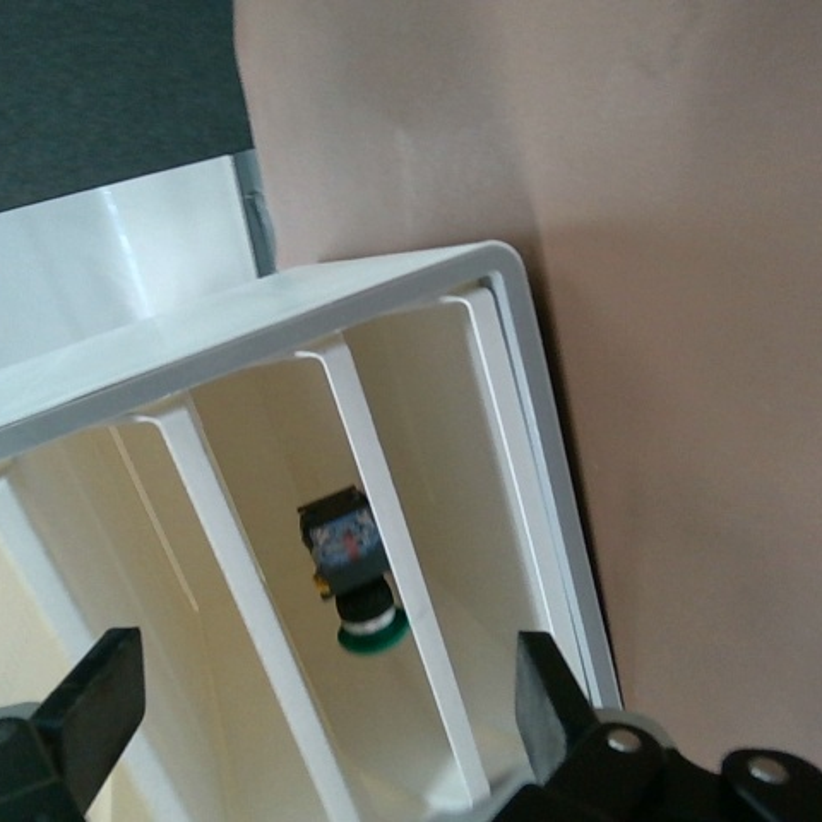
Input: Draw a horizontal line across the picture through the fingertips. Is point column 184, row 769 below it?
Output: Yes.
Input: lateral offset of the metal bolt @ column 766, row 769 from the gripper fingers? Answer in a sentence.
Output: The left/right gap between the gripper fingers and the metal bolt @ column 766, row 769 measures 6.8 cm right.
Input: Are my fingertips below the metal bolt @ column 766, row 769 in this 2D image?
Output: No.
